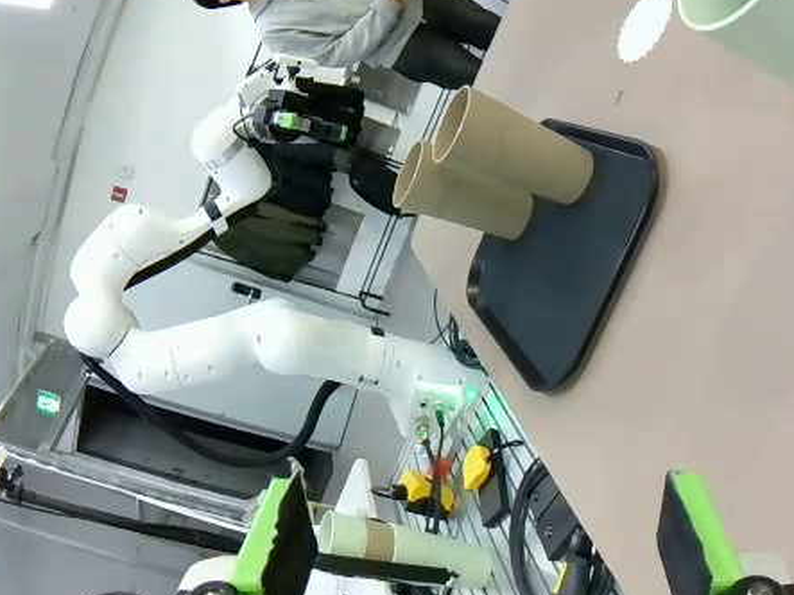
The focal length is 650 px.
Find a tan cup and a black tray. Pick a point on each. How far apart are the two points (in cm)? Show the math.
Tan cup: pixel (484, 137), depth ≈ 62.2 cm
Black tray: pixel (543, 289), depth ≈ 71.0 cm
Gap in the image plane ≈ 16.1 cm
Depth gap = 71.0 − 62.2 = 8.8 cm
Distance = √(gap in the image plane² + depth gap²) = √(16.1² + 8.8²) = 18.3 cm
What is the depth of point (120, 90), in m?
3.709
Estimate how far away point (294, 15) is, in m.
2.088
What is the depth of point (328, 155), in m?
4.139
